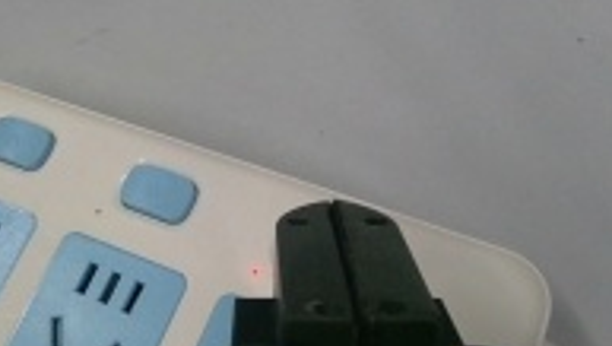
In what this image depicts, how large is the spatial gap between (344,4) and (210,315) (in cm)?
11.4

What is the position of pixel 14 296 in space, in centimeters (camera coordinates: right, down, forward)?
(-6.9, 2.9, 15.8)

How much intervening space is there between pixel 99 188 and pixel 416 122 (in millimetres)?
90

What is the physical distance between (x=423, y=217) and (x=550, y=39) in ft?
0.22

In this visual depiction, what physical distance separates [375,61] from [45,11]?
0.374 feet

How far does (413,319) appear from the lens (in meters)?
0.07

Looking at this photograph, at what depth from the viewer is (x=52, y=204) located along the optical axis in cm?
16.7

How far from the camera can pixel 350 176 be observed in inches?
7.68

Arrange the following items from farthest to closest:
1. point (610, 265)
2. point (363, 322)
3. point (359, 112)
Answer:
point (359, 112) > point (610, 265) > point (363, 322)

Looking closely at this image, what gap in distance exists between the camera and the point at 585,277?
17.7cm

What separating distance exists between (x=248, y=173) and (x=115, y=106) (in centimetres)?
6.9

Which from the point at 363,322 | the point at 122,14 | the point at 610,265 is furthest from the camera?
the point at 122,14

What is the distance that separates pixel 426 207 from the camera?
0.19m

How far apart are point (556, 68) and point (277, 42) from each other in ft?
0.27

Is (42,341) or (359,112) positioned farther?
(359,112)

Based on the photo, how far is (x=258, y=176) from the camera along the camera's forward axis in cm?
16.6

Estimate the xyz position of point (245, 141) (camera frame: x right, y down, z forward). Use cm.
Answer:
(-1.8, -0.9, 20.3)

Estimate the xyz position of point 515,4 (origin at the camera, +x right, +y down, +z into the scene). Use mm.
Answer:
(62, -50, 213)

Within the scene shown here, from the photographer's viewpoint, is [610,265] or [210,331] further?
[610,265]

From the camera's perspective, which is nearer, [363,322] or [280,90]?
[363,322]

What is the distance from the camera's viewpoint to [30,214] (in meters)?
0.17

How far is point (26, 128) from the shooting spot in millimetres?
176

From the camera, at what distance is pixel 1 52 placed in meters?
0.23
